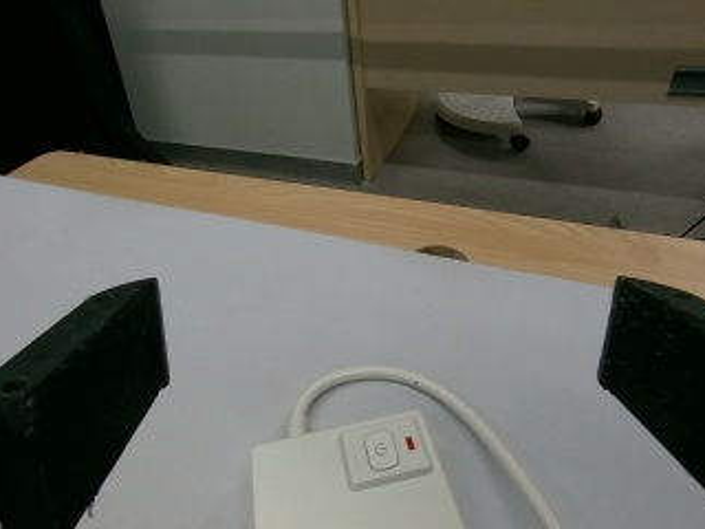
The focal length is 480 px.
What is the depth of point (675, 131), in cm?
167.9
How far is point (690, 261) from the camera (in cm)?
35.2
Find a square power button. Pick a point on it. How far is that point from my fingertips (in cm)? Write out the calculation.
Where the fingertips would meet: pixel (378, 292), depth ≈ 11.2 cm
Square power button: pixel (384, 448), depth ≈ 21.7 cm
Forward = object depth - fingertip depth = 21.7 - 11.2 = 10.5 cm
Right of the fingertips ≈ 1.1 cm
Down from the fingertips ≈ 7.7 cm
Distance = √(forward² + right² + down²) = √(10.5² + 1.1² + 7.7²) = 13.1 cm
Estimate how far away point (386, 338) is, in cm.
30.1
